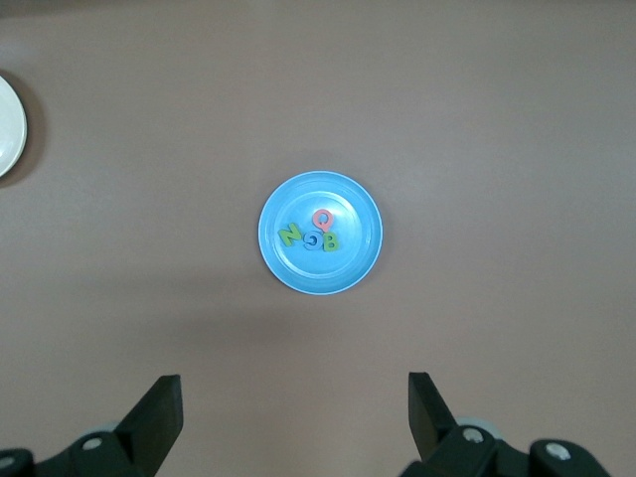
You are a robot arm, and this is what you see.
What distance separates the spot at pixel (590, 61) from the camera in m? 0.614
What depth does the camera see the spot at pixel (495, 420) at in m? 0.649
What's the z-distance of the spot at pixel (365, 55) from the camera in m? 0.619
Say whether the spot at pixel (193, 297) is located less than 1 m from the camera that shot this. yes
